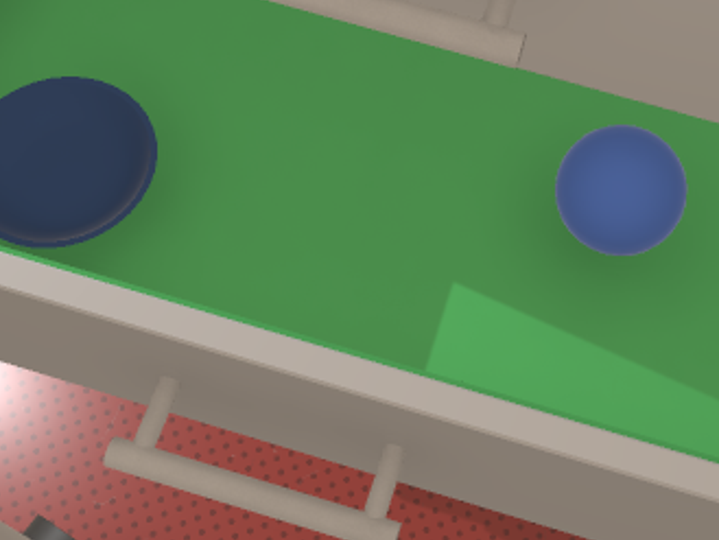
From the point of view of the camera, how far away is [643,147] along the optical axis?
46.8 centimetres

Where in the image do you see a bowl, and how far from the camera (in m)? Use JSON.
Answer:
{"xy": [57, 162], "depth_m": 0.533}

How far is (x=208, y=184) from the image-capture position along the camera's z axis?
0.531m

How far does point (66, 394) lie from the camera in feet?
3.088

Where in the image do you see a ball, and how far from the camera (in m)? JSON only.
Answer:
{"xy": [621, 191], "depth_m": 0.464}

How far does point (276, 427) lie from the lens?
1.499 ft

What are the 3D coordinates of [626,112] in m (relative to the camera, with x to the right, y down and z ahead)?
(0.127, -0.075, 0.538)

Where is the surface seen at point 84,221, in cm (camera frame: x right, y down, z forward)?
(-11.9, -2.2, 52.1)

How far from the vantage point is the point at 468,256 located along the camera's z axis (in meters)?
0.513

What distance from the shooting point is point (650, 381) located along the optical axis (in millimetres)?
489

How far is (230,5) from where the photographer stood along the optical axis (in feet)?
1.861

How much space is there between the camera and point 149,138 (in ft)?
1.707
